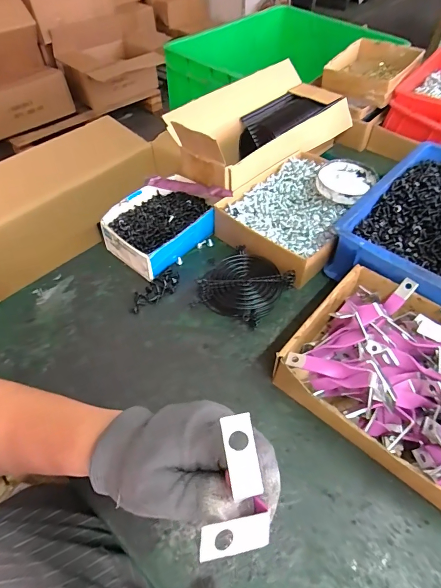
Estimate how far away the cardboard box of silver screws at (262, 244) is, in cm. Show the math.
Opposite edges: (300, 152), (299, 288)
Physical size ≈ 20.3 cm
Size in pixels = √((300 − 299)² + (288 − 152)²) = 136 px
Focal length ≈ 350 px
Depth = focal length × physical size ÷ size in pixels = 350 × 20.3 ÷ 136 = 52.2 cm
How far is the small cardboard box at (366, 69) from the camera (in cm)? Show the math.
Opposite edges: (321, 86), (423, 51)
Physical size ≈ 21.4 cm
Size in pixels = √((423 − 321)² + (86 − 51)²) = 108 px
Depth = focal length × physical size ÷ size in pixels = 350 × 21.4 ÷ 108 = 69.4 cm
